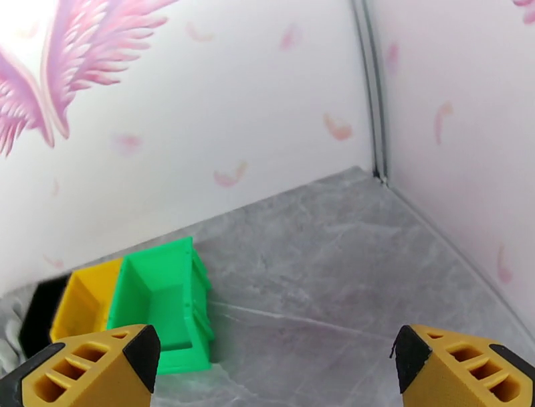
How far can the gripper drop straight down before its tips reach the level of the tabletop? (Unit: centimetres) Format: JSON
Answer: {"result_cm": 21.0}
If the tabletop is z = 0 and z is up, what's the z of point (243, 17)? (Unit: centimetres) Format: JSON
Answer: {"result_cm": 34.2}
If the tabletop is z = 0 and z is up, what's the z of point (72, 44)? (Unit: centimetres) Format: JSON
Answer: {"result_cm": 42.2}
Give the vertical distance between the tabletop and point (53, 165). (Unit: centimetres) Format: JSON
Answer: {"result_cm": 22.9}
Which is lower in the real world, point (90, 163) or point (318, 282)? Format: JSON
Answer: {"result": "point (318, 282)"}
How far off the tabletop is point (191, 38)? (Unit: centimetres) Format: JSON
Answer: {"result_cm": 33.2}
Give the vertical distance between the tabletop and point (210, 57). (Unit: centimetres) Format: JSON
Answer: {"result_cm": 28.9}
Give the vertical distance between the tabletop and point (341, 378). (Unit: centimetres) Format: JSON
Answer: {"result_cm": 0.0}
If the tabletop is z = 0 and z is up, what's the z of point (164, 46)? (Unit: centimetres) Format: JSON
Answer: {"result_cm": 33.5}
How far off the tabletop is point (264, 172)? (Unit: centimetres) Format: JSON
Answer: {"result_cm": 5.4}
